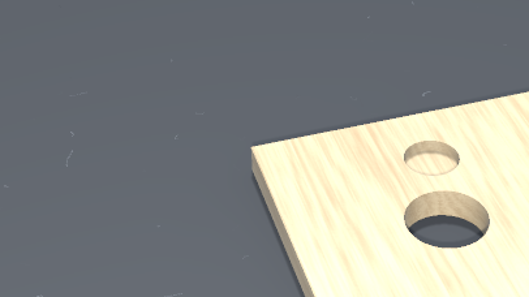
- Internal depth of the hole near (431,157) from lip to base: 0.5 cm
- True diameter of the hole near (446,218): 3.0 cm
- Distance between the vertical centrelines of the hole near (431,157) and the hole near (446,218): 3.4 cm
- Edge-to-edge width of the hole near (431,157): 2.1 cm
